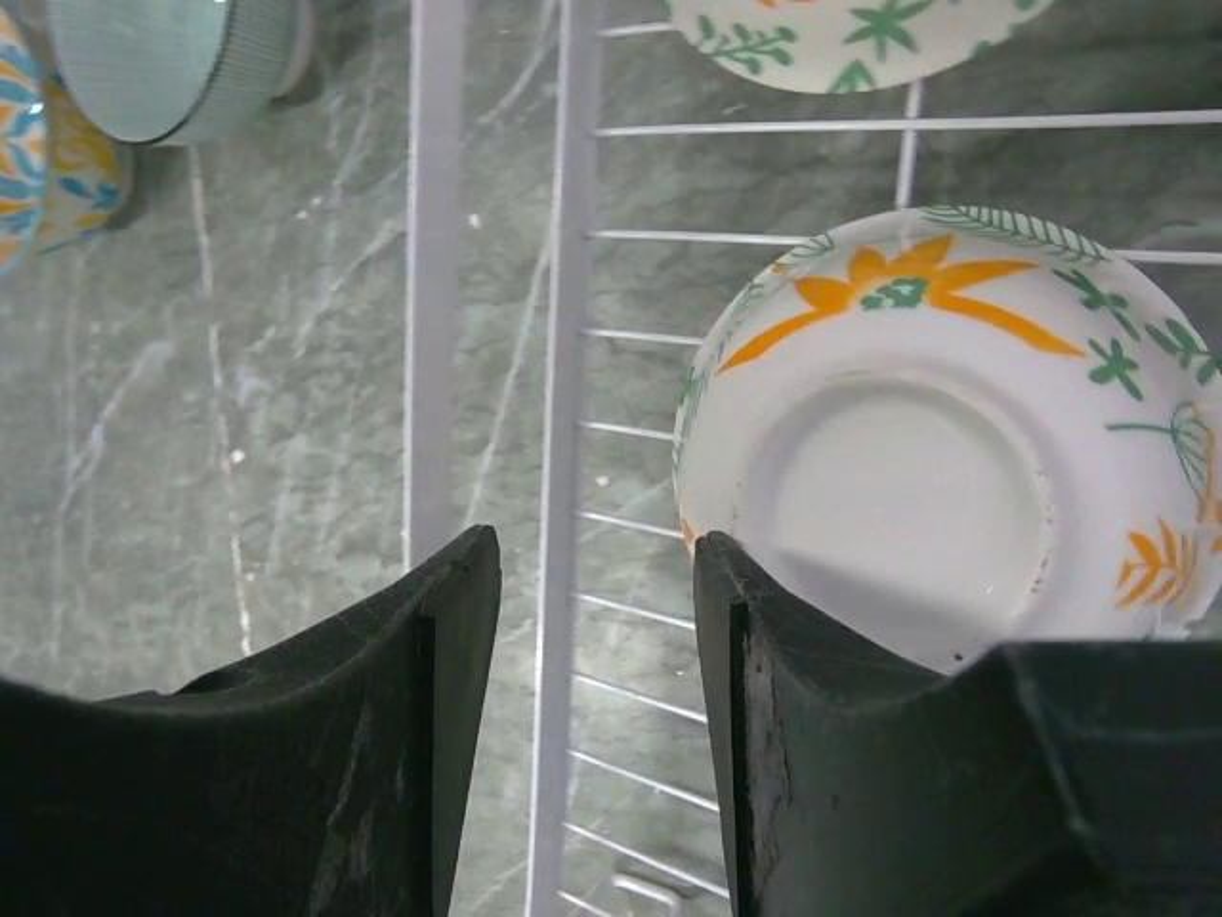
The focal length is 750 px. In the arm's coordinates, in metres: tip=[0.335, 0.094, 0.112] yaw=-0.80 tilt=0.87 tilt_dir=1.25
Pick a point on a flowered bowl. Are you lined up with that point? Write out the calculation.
Flowered bowl: pixel (65, 176)
Spot straight below the gripper: (770, 468)
Gap right in the image ≈ -0.301 m
Gap up in the image ≈ 0.110 m
Image right, in the arm's axes = (cos(yaw), sin(yaw)) = (cos(-0.80), sin(-0.80)) = (0.697, -0.717)
Image up, in the arm's axes = (-sin(yaw), cos(yaw)) = (0.717, 0.697)
Move = gap right * image right + gap up * image up = -0.301 * (0.697, -0.717) + 0.110 * (0.717, 0.697) = (-0.131, 0.292) m
Goal = tip + move = (0.335, 0.094) + (-0.131, 0.292) = (0.204, 0.386) m
Distance to move = sqrt((-0.131)^2 + 0.292^2) = 0.320 m
Lined up (within 0.02 m)? 0.320 >= 0.02, so no
